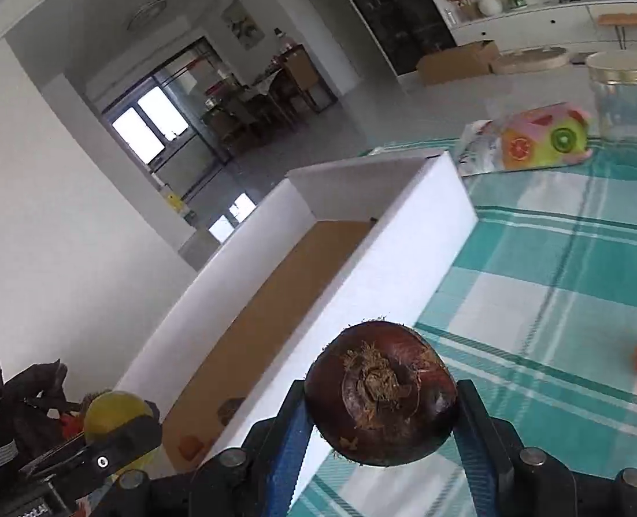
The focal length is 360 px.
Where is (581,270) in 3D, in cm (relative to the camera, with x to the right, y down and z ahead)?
(23.0, 0.5, 25.2)

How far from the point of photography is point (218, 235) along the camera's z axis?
2.893 m

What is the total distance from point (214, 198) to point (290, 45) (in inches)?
84.85

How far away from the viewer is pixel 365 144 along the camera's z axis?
2417mm

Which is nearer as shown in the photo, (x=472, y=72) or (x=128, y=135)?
(x=472, y=72)

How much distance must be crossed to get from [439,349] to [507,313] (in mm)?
70

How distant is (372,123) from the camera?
2706 millimetres

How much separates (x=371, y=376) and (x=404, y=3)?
340.1 centimetres

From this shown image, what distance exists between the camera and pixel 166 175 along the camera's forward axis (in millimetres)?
5052

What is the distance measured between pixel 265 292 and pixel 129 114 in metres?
5.420

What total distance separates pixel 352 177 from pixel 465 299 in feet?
0.738

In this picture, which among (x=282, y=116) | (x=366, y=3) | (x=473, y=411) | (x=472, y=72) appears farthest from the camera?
(x=282, y=116)

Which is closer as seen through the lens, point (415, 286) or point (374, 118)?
point (415, 286)

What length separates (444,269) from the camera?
1.153 ft

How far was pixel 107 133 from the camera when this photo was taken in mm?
2825

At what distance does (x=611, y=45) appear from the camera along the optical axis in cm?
146.0

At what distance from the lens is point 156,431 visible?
154 mm

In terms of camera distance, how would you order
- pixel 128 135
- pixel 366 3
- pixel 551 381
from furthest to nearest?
pixel 128 135, pixel 366 3, pixel 551 381

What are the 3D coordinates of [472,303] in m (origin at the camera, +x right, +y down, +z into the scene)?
(0.142, 0.041, 0.306)

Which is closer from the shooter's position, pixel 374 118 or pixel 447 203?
pixel 447 203

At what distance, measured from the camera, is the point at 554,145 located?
34.9cm

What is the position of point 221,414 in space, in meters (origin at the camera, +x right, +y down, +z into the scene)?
(-0.115, 0.170, 0.364)

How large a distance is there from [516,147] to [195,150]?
5.547 metres
